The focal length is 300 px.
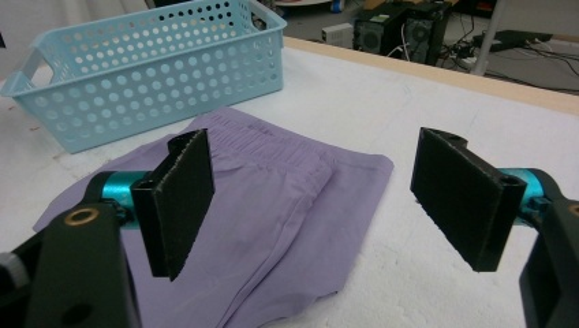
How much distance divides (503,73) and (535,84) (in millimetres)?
167

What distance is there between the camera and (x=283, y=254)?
0.212 meters

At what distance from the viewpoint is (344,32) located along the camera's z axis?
1.896 m

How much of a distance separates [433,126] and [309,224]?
0.584 ft

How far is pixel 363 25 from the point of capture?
1497 millimetres

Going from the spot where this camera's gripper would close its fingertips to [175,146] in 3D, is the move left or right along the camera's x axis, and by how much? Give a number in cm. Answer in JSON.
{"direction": "left", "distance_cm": 4.5}

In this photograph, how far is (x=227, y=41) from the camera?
32.4 cm

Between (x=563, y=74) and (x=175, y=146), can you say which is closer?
(x=175, y=146)

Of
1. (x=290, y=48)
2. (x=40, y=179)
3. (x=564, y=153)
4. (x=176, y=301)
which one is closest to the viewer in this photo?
(x=176, y=301)

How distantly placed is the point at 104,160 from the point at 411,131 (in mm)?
329

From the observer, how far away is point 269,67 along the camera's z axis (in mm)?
365

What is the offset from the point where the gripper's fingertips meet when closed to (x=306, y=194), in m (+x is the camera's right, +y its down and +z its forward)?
(0.005, 0.019, 0.131)

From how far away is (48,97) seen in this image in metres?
0.288

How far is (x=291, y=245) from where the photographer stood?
0.721 feet

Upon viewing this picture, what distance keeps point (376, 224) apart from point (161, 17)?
18.08 inches

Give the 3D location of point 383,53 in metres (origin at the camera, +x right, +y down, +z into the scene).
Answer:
(0.489, -0.571, 1.542)

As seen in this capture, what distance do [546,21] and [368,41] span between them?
2.598 feet

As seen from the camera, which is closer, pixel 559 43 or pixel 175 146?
pixel 175 146

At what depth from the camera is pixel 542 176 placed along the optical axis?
0.082 meters

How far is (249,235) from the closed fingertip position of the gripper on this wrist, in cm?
12.5

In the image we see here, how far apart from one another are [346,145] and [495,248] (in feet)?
0.749

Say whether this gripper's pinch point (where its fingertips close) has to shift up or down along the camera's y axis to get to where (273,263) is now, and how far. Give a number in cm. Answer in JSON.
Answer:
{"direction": "down", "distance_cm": 6.3}

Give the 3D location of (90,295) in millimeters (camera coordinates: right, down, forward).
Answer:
(-32, 22, 48)

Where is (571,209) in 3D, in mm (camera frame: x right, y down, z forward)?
(65, 11, 68)

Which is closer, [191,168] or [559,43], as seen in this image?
[191,168]

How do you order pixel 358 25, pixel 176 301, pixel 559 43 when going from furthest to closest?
1. pixel 559 43
2. pixel 358 25
3. pixel 176 301

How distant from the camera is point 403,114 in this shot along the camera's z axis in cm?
33.1
